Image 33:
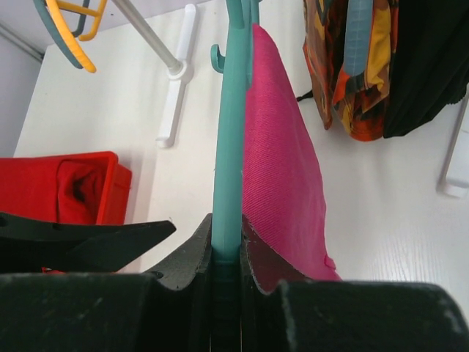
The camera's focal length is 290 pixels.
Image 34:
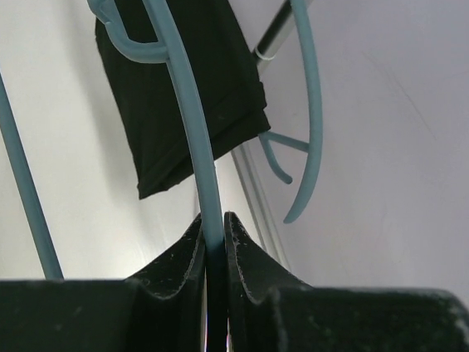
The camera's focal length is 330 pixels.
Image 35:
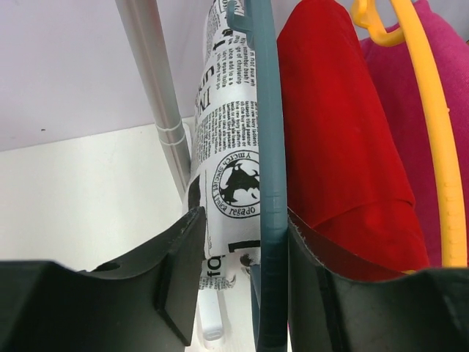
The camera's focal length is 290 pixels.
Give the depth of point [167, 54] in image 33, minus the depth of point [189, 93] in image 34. 0.485 meters
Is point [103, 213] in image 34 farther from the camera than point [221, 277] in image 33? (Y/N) Y
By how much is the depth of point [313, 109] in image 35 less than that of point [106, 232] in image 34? 0.258 meters
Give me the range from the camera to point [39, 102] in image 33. 0.826 meters
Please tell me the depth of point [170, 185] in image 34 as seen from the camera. 0.373 meters
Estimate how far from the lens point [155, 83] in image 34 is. 0.327 meters
